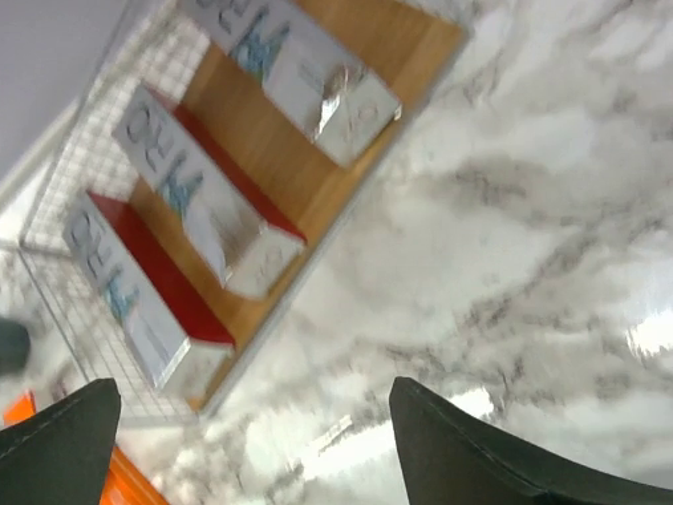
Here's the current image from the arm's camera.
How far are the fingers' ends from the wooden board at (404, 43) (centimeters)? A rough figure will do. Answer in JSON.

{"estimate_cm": 24}

